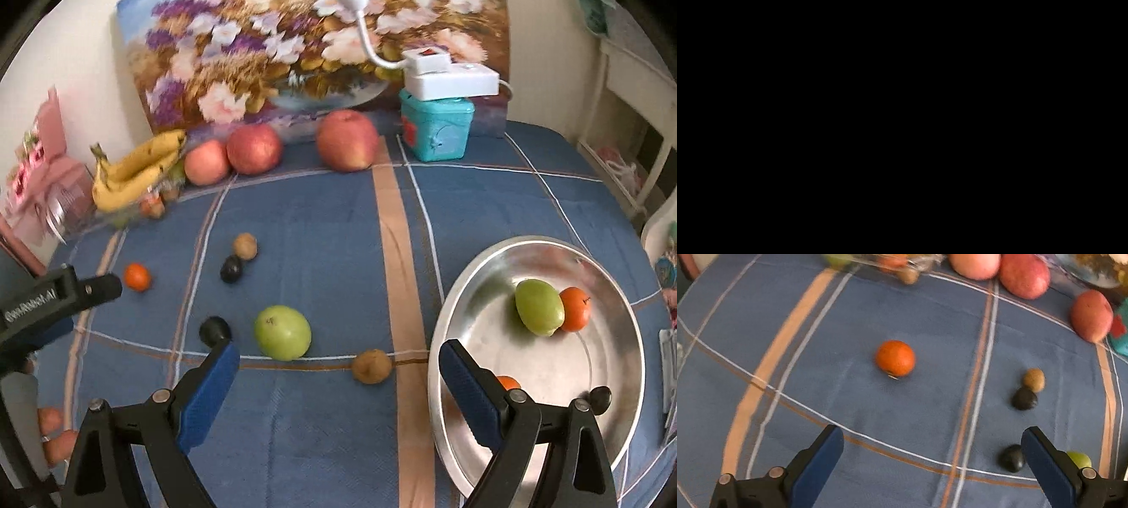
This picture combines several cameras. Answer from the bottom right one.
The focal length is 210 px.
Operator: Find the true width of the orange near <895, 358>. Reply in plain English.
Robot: Looks like 3.8 cm.
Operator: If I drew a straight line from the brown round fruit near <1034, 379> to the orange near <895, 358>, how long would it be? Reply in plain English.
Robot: Roughly 14.6 cm.
